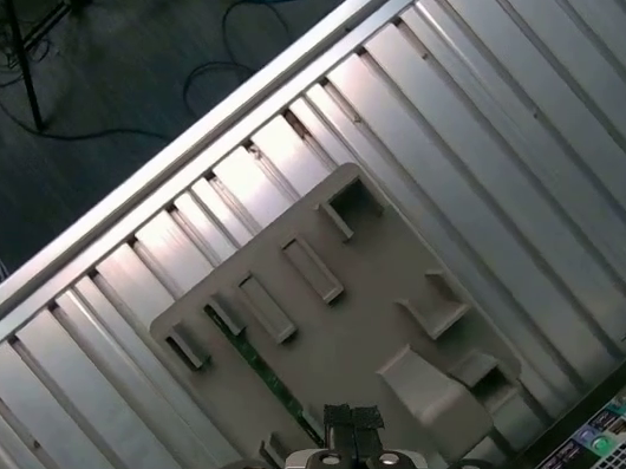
the grey fixture plate near 347,312 distance from lens	36.1 centimeters
lens-to-spot at 529,156 distance	38.0 centimeters
camera-to-spot at 173,200 distance	37.6 centimeters
distance from the grey fixture plate near 347,312 to the spot at 310,314	2.9 centimeters
camera depth of the spot at 310,314	36.0 centimeters
distance from camera to the spot at 220,318	33.9 centimeters
depth of the spot at 72,266	36.8 centimeters
the spot at 325,253 depth (from camera)	36.4 centimeters
